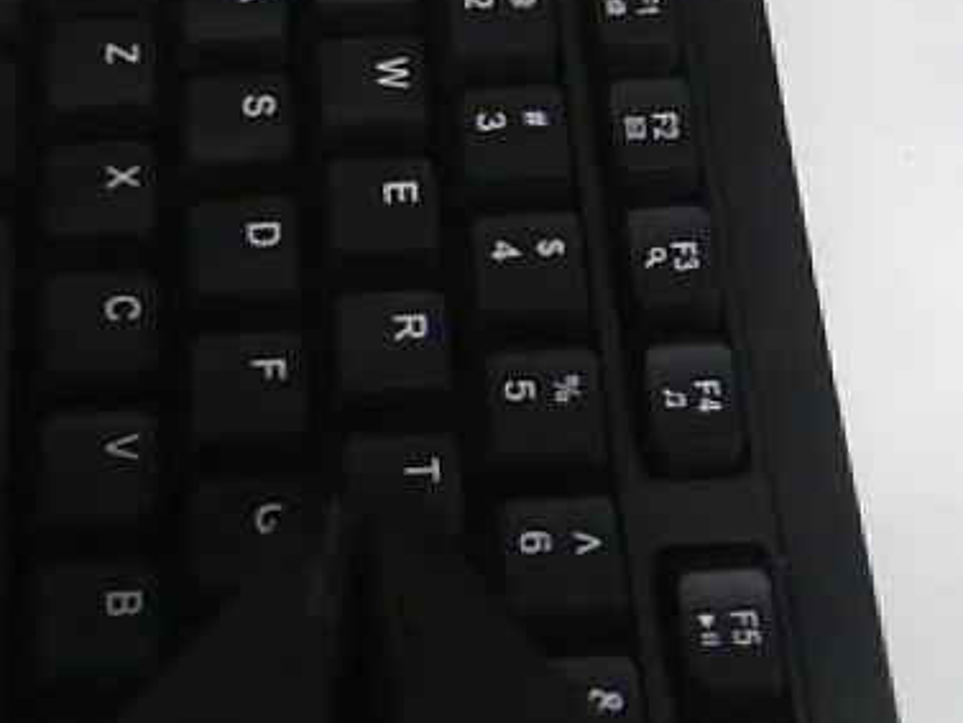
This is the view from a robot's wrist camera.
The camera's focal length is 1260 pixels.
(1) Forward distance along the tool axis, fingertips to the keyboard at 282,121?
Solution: The keyboard at 282,121: 6.9 centimeters.
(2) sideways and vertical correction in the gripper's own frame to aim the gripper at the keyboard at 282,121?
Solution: It's 0.9 centimeters to the left and 3.6 centimeters up in the gripper's frame.
